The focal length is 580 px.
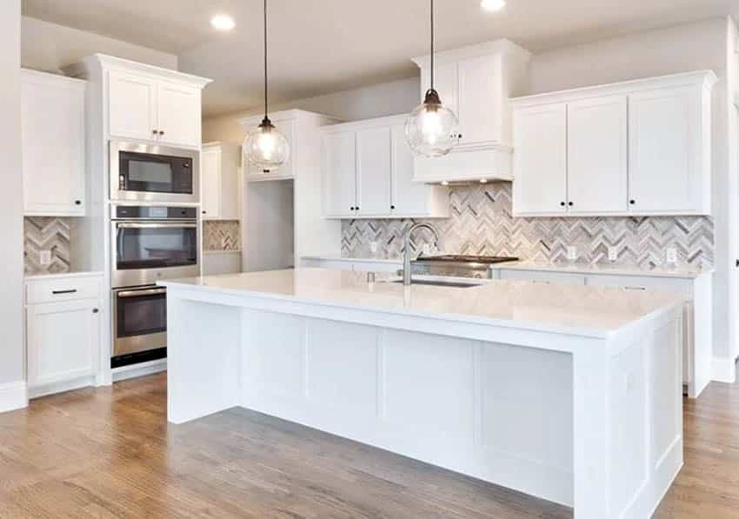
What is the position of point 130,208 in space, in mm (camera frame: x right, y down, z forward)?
(-1896, -408, 4637)

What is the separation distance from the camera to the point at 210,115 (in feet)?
26.9

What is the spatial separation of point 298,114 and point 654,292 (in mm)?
4356

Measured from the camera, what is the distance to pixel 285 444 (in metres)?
3.25

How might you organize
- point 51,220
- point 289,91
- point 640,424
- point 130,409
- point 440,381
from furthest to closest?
point 289,91
point 51,220
point 130,409
point 440,381
point 640,424

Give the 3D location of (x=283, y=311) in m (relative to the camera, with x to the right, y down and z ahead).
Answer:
(-0.43, 0.26, 2.90)

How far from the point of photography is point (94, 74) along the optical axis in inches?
177

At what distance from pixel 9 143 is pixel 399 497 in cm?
340

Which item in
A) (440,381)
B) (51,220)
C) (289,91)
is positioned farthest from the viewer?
(289,91)

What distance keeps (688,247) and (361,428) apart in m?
3.07

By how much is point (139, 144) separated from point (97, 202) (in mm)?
565

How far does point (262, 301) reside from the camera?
117 inches

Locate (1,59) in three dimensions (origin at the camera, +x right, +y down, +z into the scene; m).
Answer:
(-2.44, -1.32, 3.86)

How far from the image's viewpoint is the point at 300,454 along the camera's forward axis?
10.2ft

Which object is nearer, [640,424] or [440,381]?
[640,424]

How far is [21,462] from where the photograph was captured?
3047mm

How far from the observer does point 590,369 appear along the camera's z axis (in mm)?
1944

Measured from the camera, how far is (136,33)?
15.7ft

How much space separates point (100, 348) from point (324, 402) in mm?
2163

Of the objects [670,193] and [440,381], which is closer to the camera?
[440,381]

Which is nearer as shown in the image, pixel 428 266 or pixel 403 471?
pixel 403 471

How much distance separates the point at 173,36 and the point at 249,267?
9.41 ft

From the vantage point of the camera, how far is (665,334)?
8.54 feet
